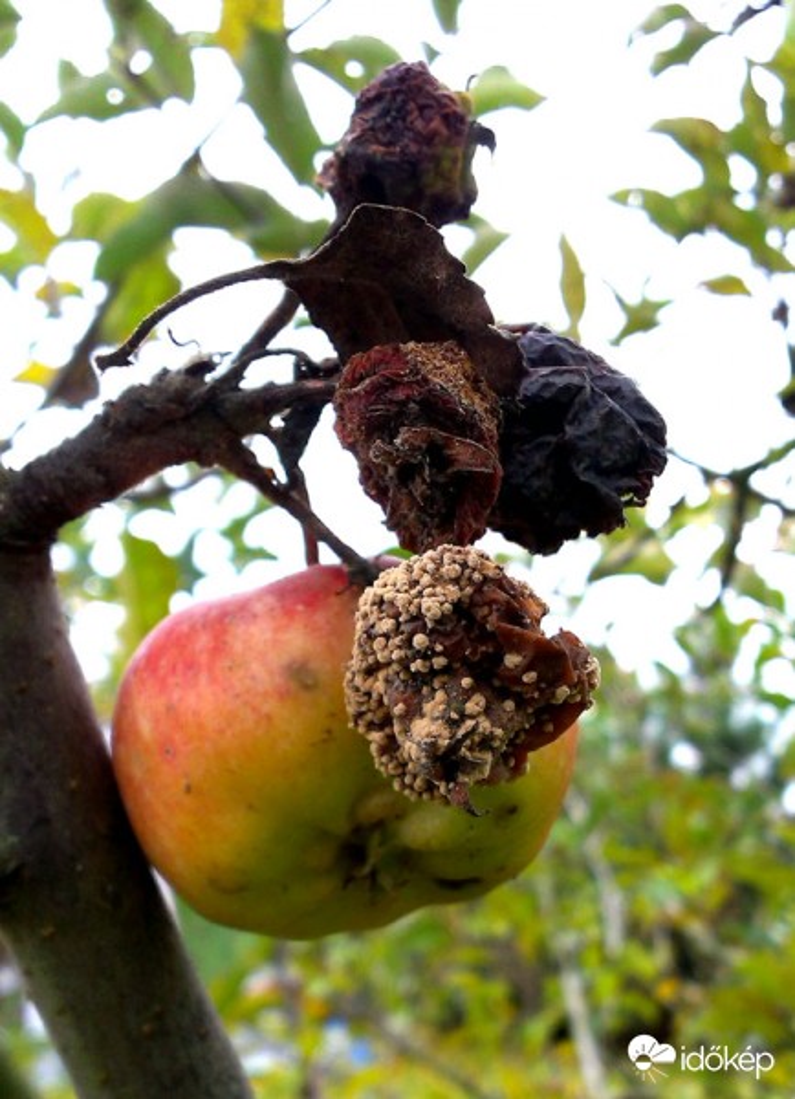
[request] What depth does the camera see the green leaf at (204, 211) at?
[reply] Estimated at 0.486 m.
